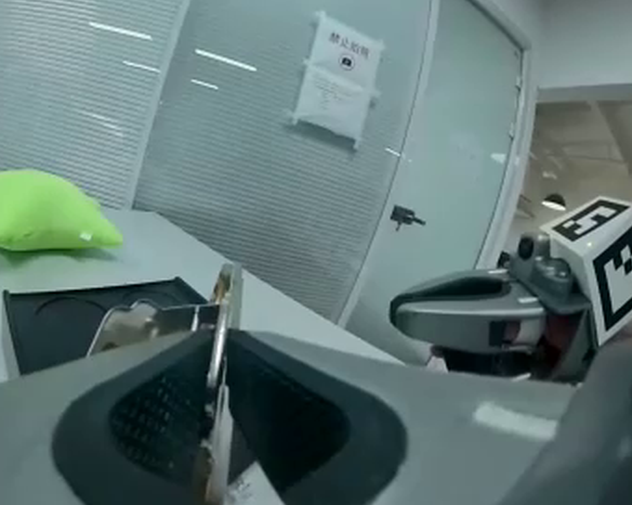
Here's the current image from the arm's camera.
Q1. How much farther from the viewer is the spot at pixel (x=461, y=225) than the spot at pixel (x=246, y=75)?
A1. about 0.74m

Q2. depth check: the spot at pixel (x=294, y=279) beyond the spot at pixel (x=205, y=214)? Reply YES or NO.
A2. YES

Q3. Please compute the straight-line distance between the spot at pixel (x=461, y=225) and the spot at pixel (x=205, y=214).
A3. about 1.37m

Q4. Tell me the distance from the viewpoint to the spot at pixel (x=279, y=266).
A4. about 1.21m

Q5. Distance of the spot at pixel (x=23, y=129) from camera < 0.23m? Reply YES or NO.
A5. NO

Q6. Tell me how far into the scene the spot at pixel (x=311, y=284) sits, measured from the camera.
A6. about 1.31m

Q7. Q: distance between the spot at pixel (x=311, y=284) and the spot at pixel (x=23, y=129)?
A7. about 1.36m

